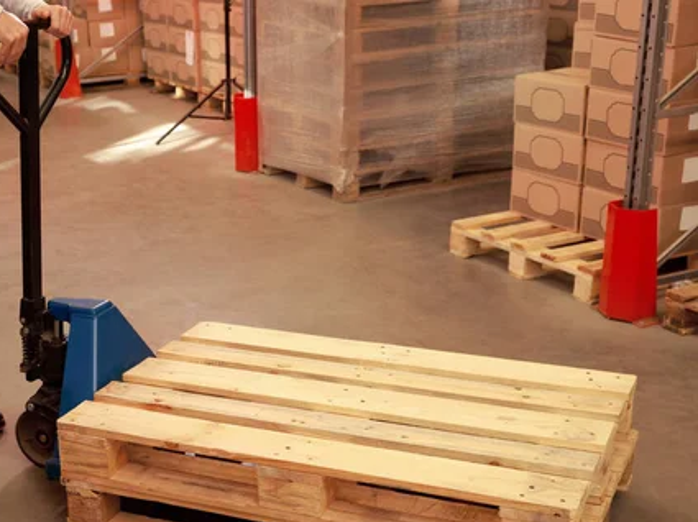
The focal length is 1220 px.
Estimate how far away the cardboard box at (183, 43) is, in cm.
1024.2
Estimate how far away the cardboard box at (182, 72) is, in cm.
1032.8
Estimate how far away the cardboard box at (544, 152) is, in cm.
560.2
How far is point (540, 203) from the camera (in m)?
5.719
